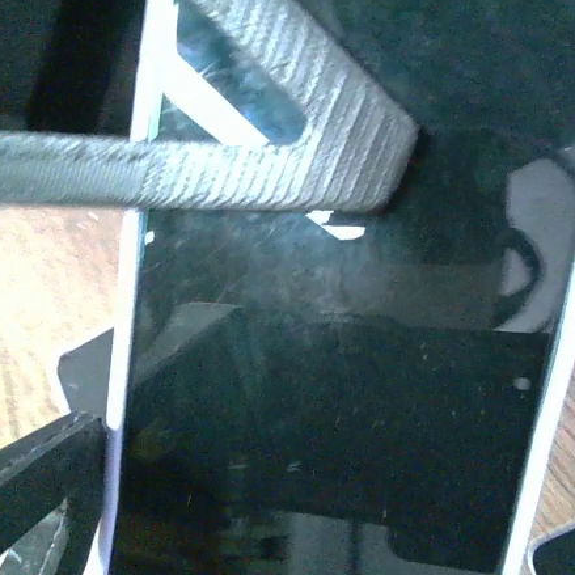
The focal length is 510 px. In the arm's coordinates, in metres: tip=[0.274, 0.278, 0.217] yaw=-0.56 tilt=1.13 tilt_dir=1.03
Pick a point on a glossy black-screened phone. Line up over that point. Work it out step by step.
Glossy black-screened phone: pixel (359, 380)
Going straight down, the gripper lands at: (350, 445)
Gap right in the image ≈ 0.003 m
Gap up in the image ≈ 0.005 m
Image right, in the arm's axes = (cos(yaw), sin(yaw)) = (cos(-0.56), sin(-0.56)) = (0.847, -0.531)
Image up, in the arm's axes = (-sin(yaw), cos(yaw)) = (0.531, 0.847)
Move = gap right × image right + gap up × image up = 0.003 × (0.847, -0.531) + 0.005 × (0.531, 0.847) = (0.005, 0.003) m
Target = tip + move = (0.274, 0.278) + (0.005, 0.003) = (0.279, 0.281) m
Distance to move = √(0.005² + 0.003²) = 0.006 m
Lined up before moving (within 0.02 m)? 0.006 < 0.02, so yes
